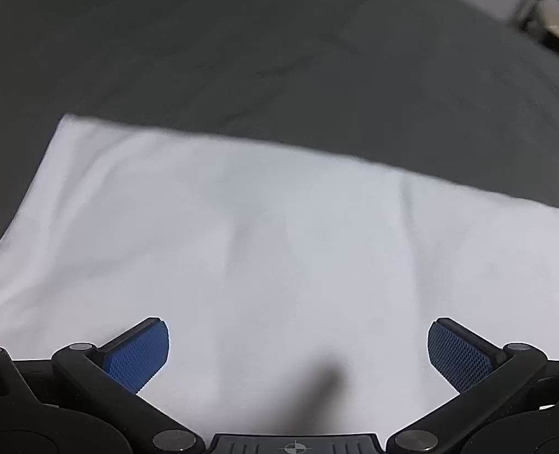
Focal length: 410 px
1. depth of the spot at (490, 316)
about 22.5 cm
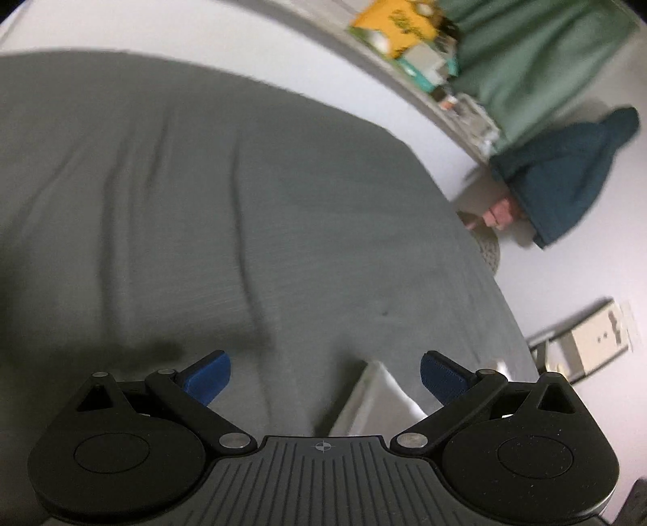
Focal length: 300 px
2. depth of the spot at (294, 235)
about 24.4 cm
